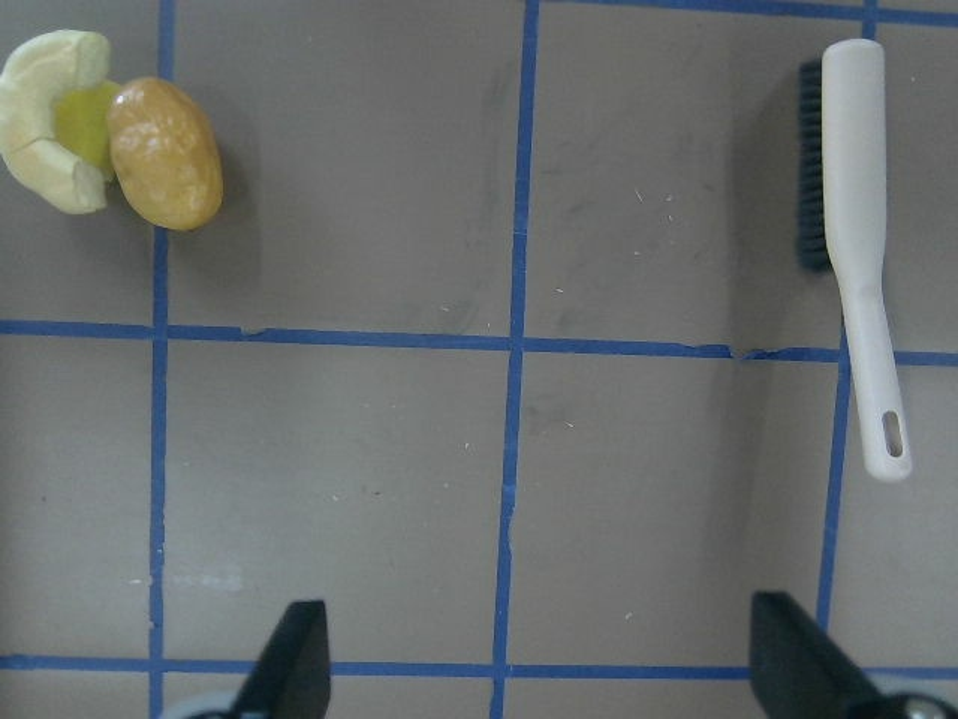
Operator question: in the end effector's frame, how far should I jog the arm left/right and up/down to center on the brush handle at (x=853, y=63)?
21.5 centimeters to the right, 21.3 centimeters up

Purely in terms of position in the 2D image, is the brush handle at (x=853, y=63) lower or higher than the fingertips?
higher

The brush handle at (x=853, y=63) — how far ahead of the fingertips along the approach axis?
29.4 centimeters

